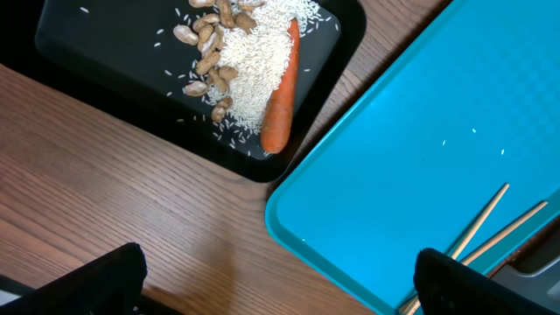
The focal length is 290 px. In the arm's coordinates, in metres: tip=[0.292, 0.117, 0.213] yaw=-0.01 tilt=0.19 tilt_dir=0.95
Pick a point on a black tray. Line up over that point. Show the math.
Black tray: at (115, 78)
Where the gripper would land: (258, 131)
Offset right in the picture ≈ -0.137 m
Offset up in the picture ≈ 0.052 m
Picture right, in the arm's axes = (cos(yaw), sin(yaw)) = (cos(-0.01), sin(-0.01)) = (1.000, -0.010)
Picture up, in the arm's axes = (-sin(yaw), cos(yaw)) = (0.010, 1.000)
Move = offset right * picture right + offset up * picture up = -0.137 * (1.000, -0.010) + 0.052 * (0.010, 1.000) = (-0.136, 0.053) m
Target = tip + move = (0.292, 0.117) + (-0.136, 0.053) = (0.156, 0.170) m
Length of the move = sqrt((-0.136)^2 + 0.053^2) = 0.146 m
Lined up already (within 0.02 m)? 0.146 >= 0.02, so no
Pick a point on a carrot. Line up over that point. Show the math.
Carrot: at (278, 114)
Where the gripper would land: (258, 131)
Offset right in the picture ≈ 0.019 m
Offset up in the picture ≈ 0.019 m
Picture right, in the arm's axes = (cos(yaw), sin(yaw)) = (cos(-0.01), sin(-0.01)) = (1.000, -0.010)
Picture up, in the arm's axes = (-sin(yaw), cos(yaw)) = (0.010, 1.000)
Move = offset right * picture right + offset up * picture up = 0.019 * (1.000, -0.010) + 0.019 * (0.010, 1.000) = (0.019, 0.019) m
Target = tip + move = (0.292, 0.117) + (0.019, 0.019) = (0.311, 0.136) m
Length of the move = sqrt(0.019^2 + 0.019^2) = 0.027 m
Lined up already (within 0.02 m)? 0.027 >= 0.02, so no
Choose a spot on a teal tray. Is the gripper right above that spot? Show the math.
Teal tray: at (448, 132)
Where the gripper would land: (258, 131)
Offset right in the picture ≈ 0.217 m
Offset up in the picture ≈ -0.005 m
Picture right, in the arm's axes = (cos(yaw), sin(yaw)) = (cos(-0.01), sin(-0.01)) = (1.000, -0.010)
Picture up, in the arm's axes = (-sin(yaw), cos(yaw)) = (0.010, 1.000)
Move = offset right * picture right + offset up * picture up = 0.217 * (1.000, -0.010) + (-0.005) * (0.010, 1.000) = (0.217, -0.007) m
Target = tip + move = (0.292, 0.117) + (0.217, -0.007) = (0.509, 0.110) m
Length of the move = sqrt(0.217^2 + (-0.007)^2) = 0.217 m
Lined up (within 0.02 m)? 0.217 >= 0.02, so no
